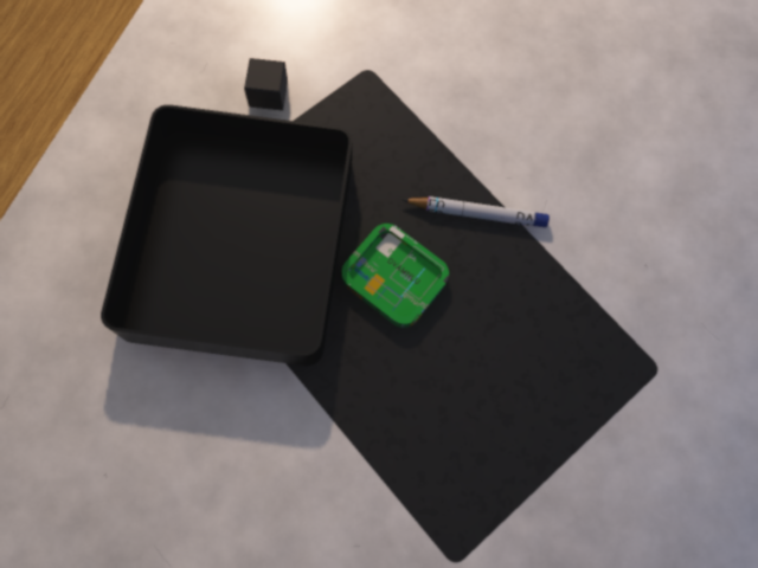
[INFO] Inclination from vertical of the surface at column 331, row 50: 90°
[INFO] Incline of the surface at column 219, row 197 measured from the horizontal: 0°
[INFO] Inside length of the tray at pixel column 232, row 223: 22 cm
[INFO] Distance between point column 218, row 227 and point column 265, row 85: 15 cm
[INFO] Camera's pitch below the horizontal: 73°
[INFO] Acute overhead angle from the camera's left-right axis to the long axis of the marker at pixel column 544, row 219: 8°
